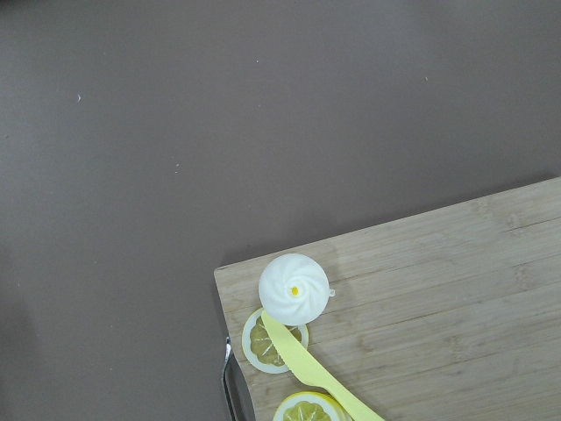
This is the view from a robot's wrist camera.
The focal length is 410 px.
(1) From where this photo was taken, how far away is the spot at pixel 201,114, in cm?
Solution: approx. 39.6cm
(2) Find the depth of the spot at pixel 245,355. (Unit: cm)
Solution: approx. 35.4cm
(3) What's the depth of the spot at pixel 266,303 in this frame, in cm?
Solution: approx. 33.3cm
(4) What's the range from the camera to the spot at pixel 158,159, in cm?
Solution: approx. 39.5cm
(5) How much is the distance from the spot at pixel 201,114 to the spot at pixel 279,149, in cm?
Solution: approx. 8.4cm
